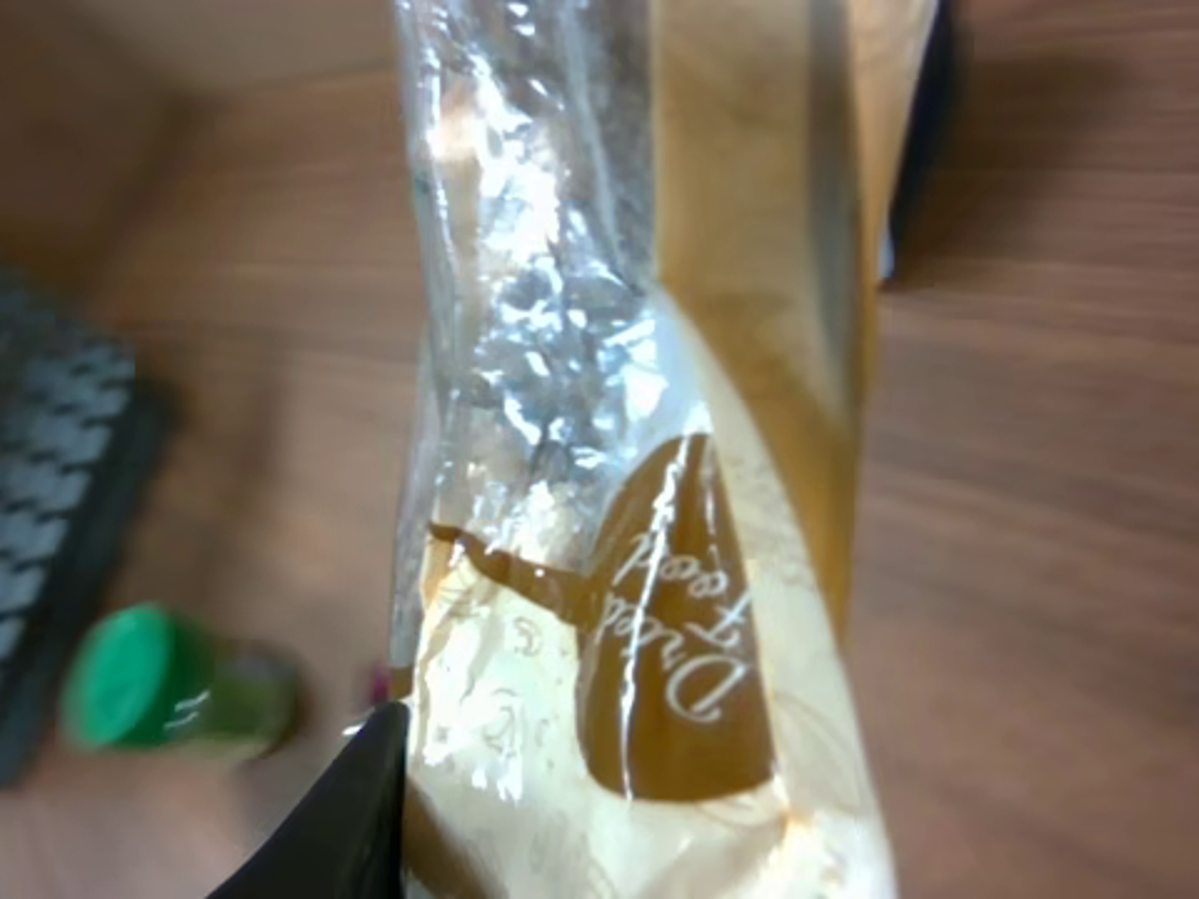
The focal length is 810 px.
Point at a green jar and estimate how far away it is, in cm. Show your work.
Pixel: (171, 687)
Edge pixels: (176, 746), (185, 621)
Apparent span = sqrt((185 - 176)**2 + (746 - 621)**2) = 125 px
True span ~ 5.8 cm
Distance = focal length * true span / apparent span = 810 * 5.8 / 125 = 37.6 cm
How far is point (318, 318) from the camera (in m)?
0.567
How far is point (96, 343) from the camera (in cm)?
58.4
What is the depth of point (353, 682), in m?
0.412
